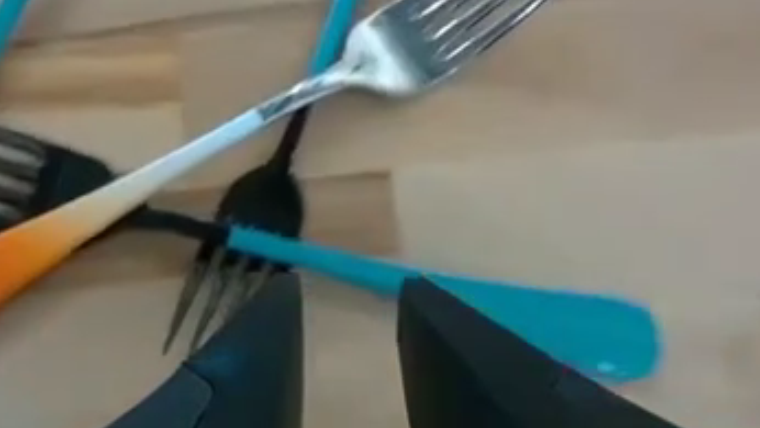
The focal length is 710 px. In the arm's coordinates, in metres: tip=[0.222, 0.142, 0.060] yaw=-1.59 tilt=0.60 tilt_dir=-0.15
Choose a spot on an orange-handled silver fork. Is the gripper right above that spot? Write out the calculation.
Orange-handled silver fork: pixel (174, 167)
Going straight down, the gripper lands at: (303, 327)
Offset right in the image ≈ -0.034 m
Offset up in the image ≈ 0.041 m
Image right, in the arm's axes = (cos(yaw), sin(yaw)) = (cos(-1.59), sin(-1.59)) = (-0.019, -1.000)
Image up, in the arm's axes = (-sin(yaw), cos(yaw)) = (1.000, -0.019)
Move = offset right * image right + offset up * image up = -0.034 * (-0.019, -1.000) + 0.041 * (1.000, -0.019) = (0.042, 0.033) m
Goal = tip + move = (0.222, 0.142) + (0.042, 0.033) = (0.264, 0.175) m
Length of the move = sqrt(0.042^2 + 0.033^2) = 0.053 m
Lined up (within 0.02 m)? 0.053 >= 0.02, so no
